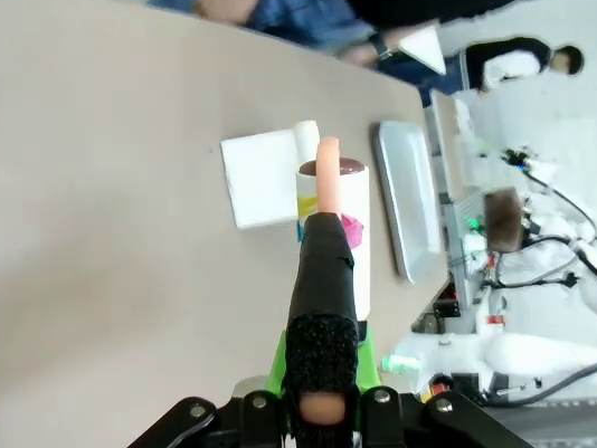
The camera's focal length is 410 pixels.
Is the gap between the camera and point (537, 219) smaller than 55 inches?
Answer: Yes.
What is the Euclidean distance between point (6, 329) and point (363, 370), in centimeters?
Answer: 27.7 centimeters.
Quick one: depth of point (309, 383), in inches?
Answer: 4.0 inches.
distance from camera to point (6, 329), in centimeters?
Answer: 24.6 centimeters.
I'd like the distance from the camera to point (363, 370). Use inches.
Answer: 4.5 inches.
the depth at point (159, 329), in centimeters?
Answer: 36.7 centimeters.
